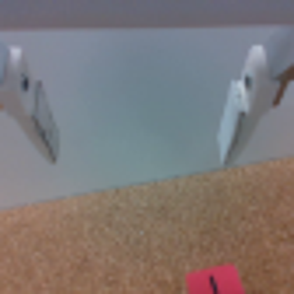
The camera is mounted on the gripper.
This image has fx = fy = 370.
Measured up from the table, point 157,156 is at twenty-eight millimetres.
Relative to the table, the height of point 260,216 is zero millimetres.
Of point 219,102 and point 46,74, point 46,74 is higher.
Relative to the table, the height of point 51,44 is one hundred sixty-nine millimetres.
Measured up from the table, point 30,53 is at one hundred sixty-four millimetres.
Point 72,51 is one hundred fifty-eight millimetres above the table.
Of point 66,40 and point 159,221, point 159,221 is lower.
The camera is two hundred thirty-eight millimetres above the table.
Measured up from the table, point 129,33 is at one hundred sixty-four millimetres.
